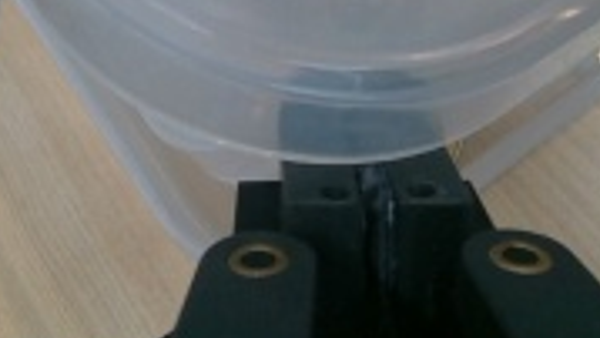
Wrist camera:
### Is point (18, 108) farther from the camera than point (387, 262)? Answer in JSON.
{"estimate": true}

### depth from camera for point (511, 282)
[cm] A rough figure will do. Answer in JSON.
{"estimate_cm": 7}

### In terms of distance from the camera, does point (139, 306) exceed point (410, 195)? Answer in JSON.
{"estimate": true}

